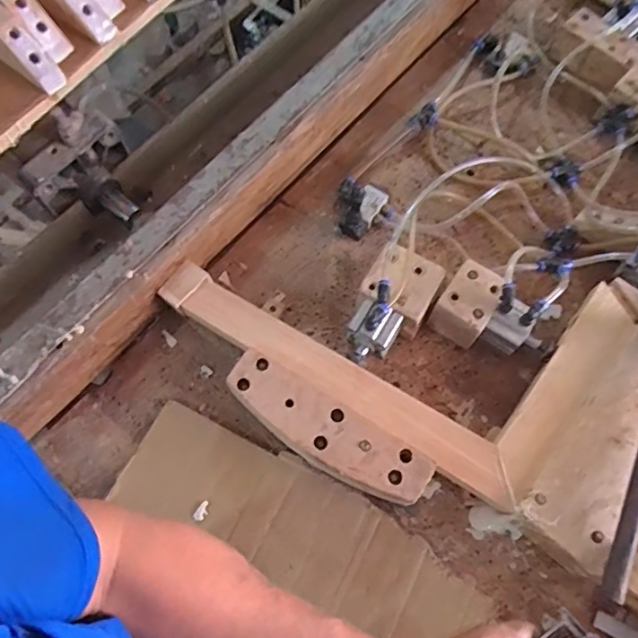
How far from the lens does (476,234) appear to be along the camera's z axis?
0.752 meters

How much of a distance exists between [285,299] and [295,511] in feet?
0.874

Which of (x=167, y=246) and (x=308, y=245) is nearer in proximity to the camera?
(x=167, y=246)

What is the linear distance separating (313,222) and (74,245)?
33.2 cm

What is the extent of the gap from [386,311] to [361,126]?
351mm

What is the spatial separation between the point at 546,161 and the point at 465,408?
392 mm

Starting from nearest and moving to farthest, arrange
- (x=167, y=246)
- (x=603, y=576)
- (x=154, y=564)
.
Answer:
(x=154, y=564), (x=603, y=576), (x=167, y=246)

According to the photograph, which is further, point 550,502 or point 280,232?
point 280,232

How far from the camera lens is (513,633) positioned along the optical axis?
0.408 metres

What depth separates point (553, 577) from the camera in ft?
1.945

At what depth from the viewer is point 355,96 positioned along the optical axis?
0.776 m

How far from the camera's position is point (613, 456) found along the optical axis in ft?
1.908

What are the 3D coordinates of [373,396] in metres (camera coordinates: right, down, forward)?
(0.062, 0.088, 0.614)

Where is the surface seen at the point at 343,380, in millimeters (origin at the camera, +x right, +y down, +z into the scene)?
(28, 70, 621)

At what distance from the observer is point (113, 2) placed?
623 millimetres

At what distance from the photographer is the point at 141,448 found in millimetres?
639

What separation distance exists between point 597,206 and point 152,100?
1.335 meters

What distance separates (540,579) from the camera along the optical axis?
0.592 metres

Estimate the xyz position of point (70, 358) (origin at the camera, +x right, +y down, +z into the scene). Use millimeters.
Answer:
(-282, 45, 611)

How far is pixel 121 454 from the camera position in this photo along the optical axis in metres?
0.646

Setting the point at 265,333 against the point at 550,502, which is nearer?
the point at 550,502

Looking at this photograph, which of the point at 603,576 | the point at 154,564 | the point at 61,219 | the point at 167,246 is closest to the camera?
the point at 154,564
